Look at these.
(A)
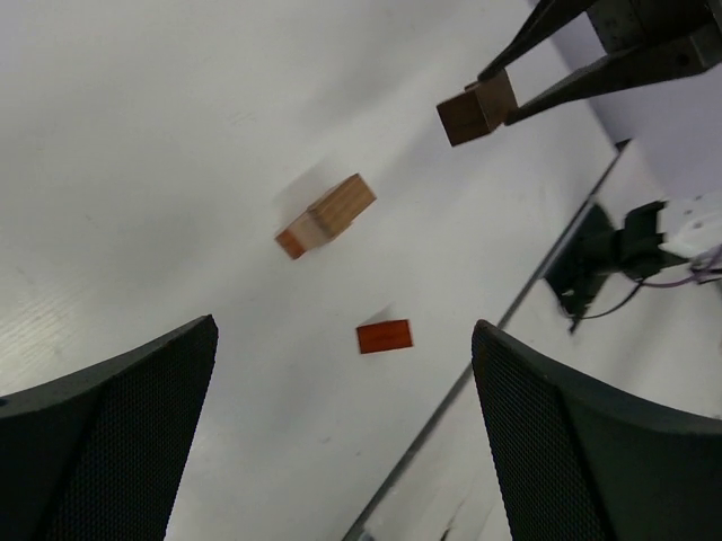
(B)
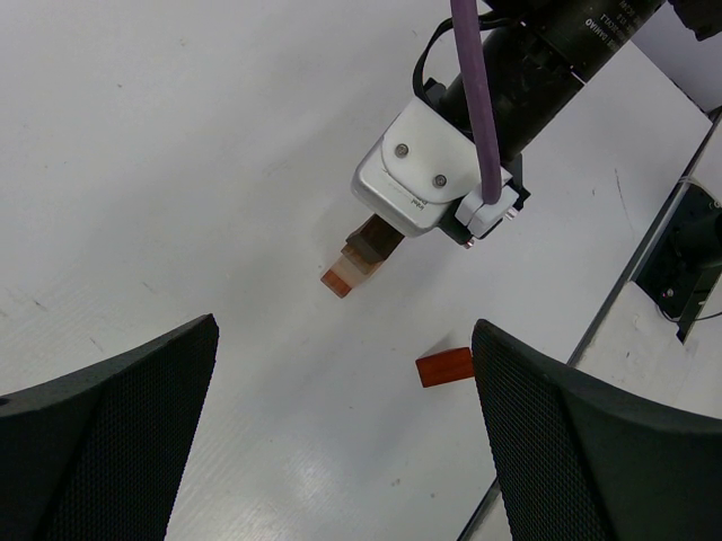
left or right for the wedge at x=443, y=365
right

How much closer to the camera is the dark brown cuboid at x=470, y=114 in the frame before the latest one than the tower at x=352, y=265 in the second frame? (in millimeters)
111

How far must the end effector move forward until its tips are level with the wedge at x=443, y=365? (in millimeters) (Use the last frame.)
129

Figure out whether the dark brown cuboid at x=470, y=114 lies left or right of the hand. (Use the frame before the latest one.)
right

